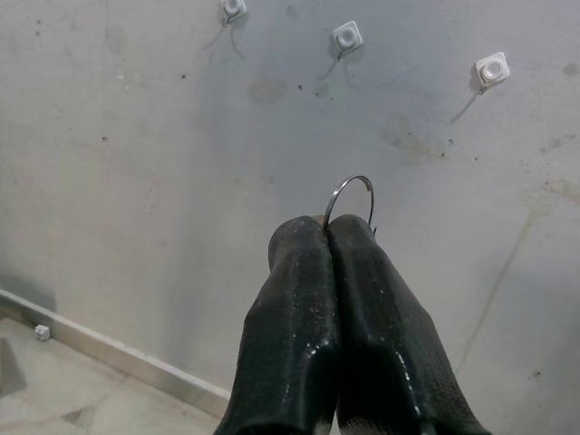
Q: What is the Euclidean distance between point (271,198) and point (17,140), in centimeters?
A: Roughly 67.5 cm in a straight line.
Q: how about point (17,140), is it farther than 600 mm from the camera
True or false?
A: true
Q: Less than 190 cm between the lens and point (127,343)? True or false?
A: true
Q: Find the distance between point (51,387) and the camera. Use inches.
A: Looks like 37.4 in.
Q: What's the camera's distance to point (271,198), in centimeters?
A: I'd say 77.8 cm.
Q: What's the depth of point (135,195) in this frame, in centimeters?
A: That's 86.9 cm.
